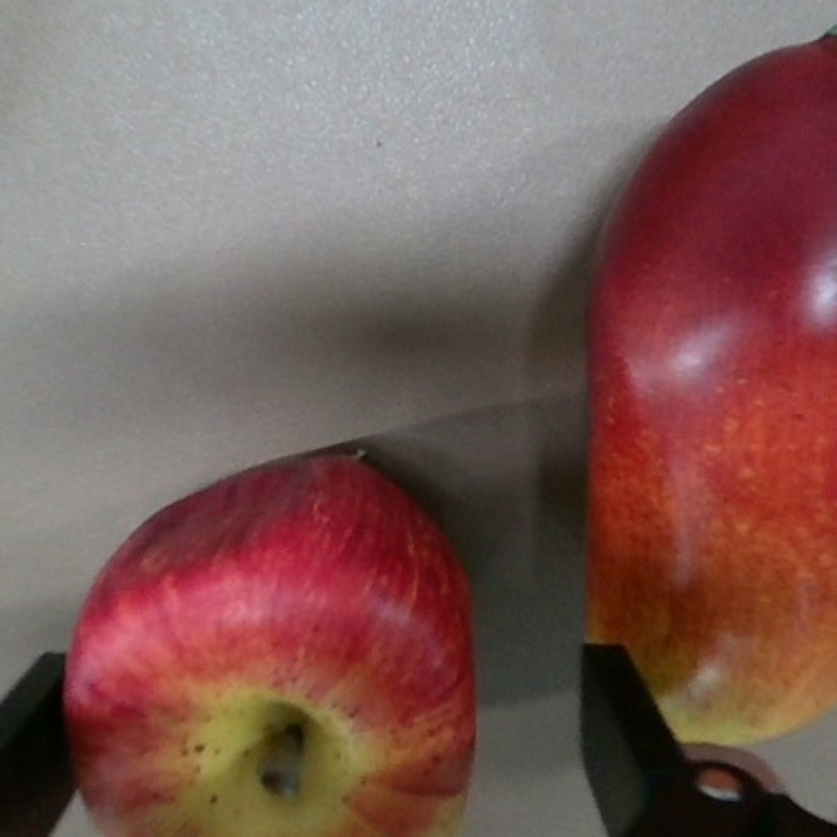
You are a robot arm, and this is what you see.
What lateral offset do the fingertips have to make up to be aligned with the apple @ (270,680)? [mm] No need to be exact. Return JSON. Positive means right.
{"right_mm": -6}

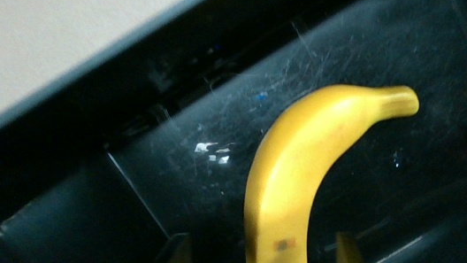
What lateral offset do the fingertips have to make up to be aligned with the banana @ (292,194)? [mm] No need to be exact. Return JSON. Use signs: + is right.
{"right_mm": 13}

